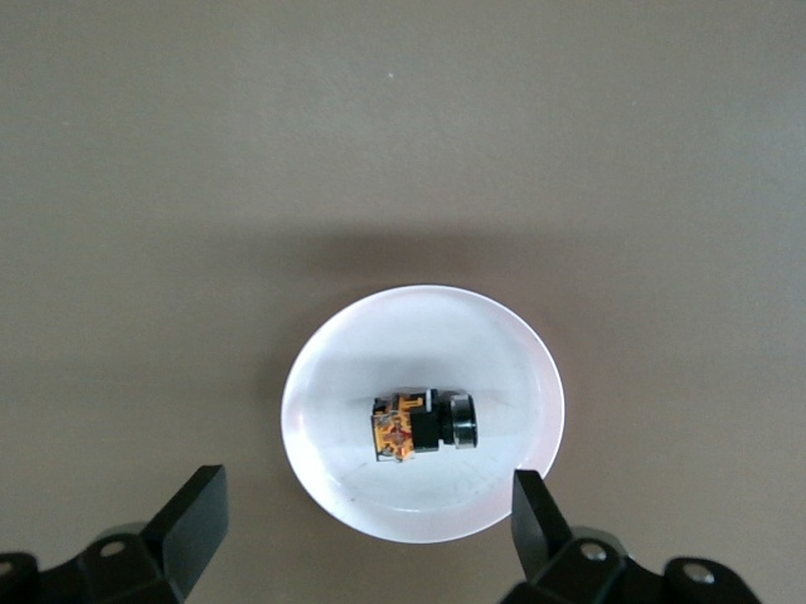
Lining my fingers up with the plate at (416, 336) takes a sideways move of 1.9 centimeters right.
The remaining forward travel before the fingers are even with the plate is 16.2 centimeters.
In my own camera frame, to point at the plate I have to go up.
